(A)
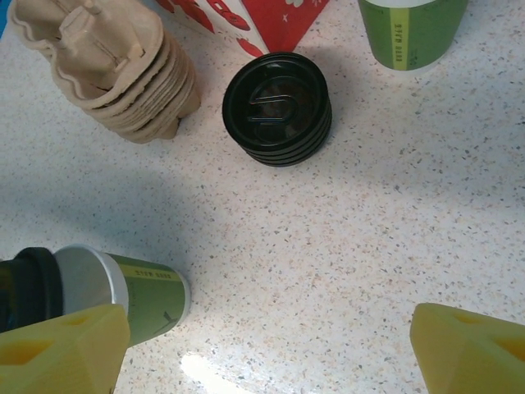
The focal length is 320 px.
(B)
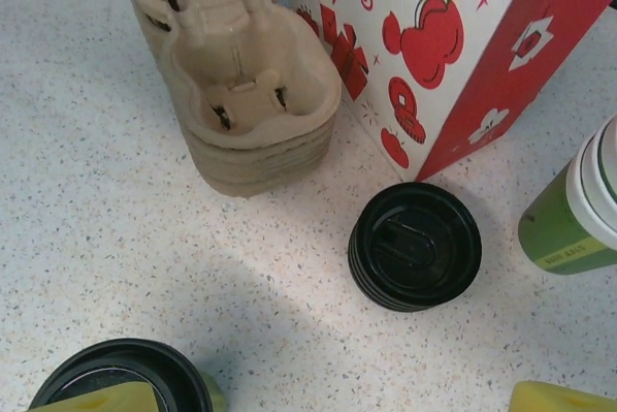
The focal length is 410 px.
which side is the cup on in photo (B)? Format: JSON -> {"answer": "right"}
